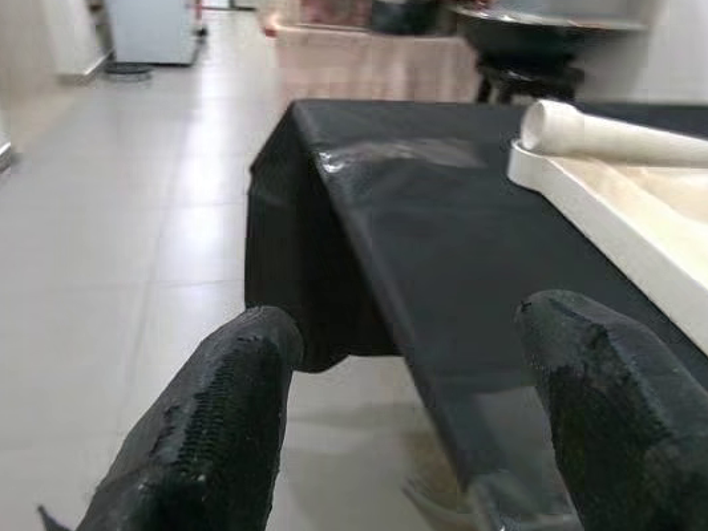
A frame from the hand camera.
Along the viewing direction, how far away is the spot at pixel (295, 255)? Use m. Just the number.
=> 0.842
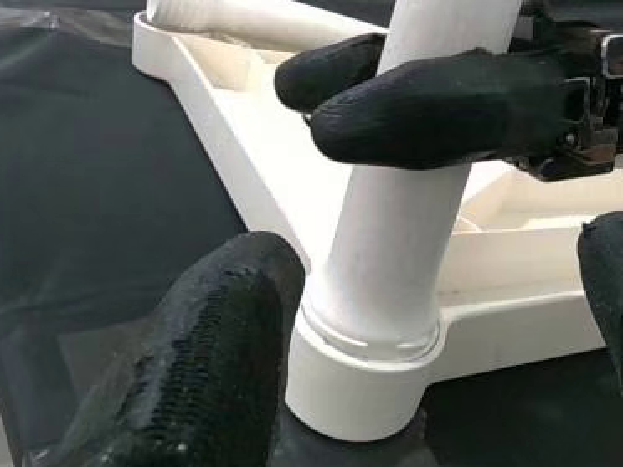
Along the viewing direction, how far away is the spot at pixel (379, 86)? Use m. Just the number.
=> 0.162
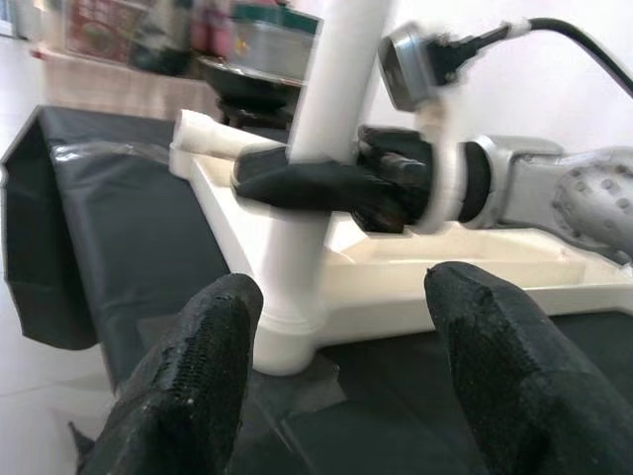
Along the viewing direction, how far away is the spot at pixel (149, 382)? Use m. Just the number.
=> 0.061
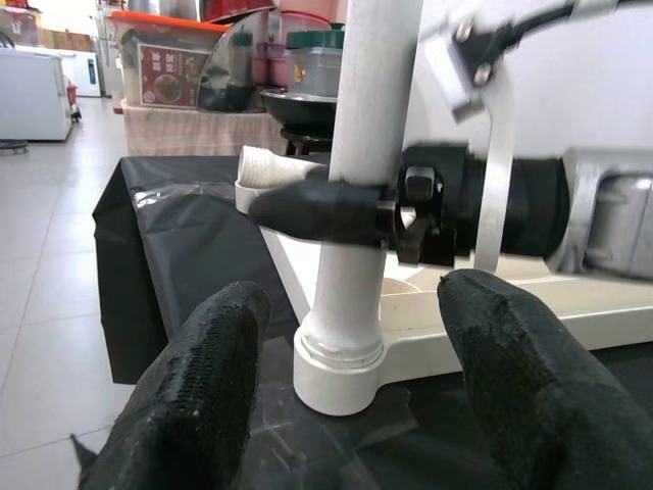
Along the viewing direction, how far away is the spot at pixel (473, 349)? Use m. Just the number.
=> 0.080
